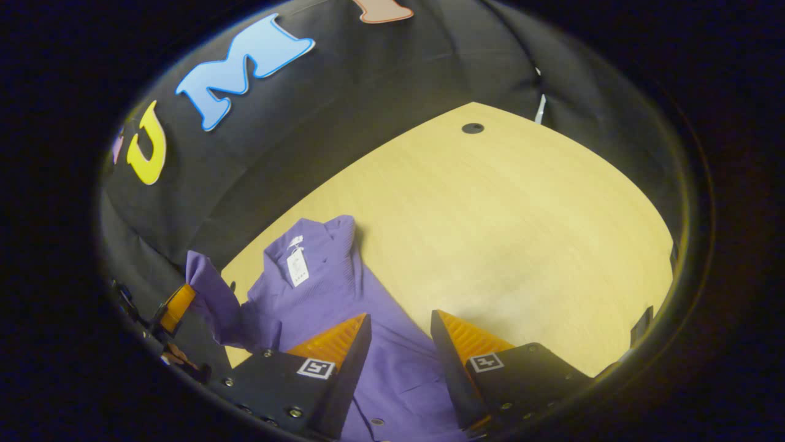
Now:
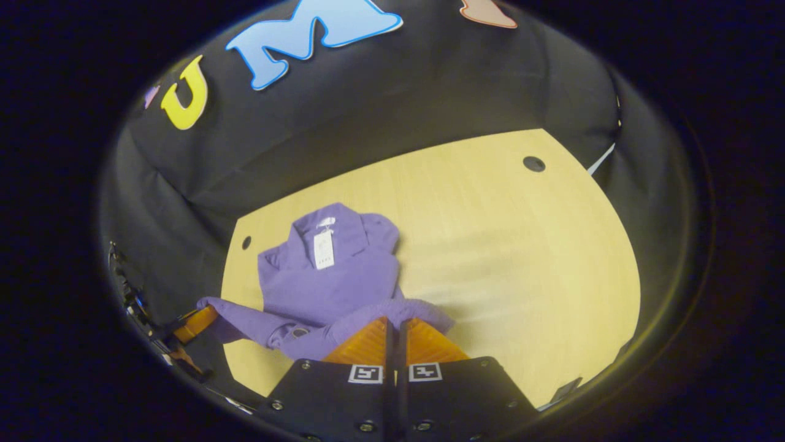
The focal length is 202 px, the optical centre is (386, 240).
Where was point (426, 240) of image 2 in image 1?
[398, 215]
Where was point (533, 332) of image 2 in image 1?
[557, 252]
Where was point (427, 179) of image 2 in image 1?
[382, 172]
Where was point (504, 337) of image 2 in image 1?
[529, 270]
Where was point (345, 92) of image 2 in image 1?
[289, 113]
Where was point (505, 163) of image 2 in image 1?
[446, 136]
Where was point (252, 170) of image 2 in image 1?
[223, 210]
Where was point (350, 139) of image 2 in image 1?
[303, 156]
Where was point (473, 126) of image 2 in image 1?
[406, 117]
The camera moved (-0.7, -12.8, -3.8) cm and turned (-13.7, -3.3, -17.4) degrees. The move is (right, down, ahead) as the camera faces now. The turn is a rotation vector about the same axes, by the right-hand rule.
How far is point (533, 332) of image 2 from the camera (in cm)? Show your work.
Match in image 1: (557, 252)
Lens distortion: too large to triangulate
Estimated depth ≈ 22.9 cm
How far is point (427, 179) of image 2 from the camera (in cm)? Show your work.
Match in image 1: (382, 172)
Lens distortion: too large to triangulate
Estimated depth ≈ 46.3 cm
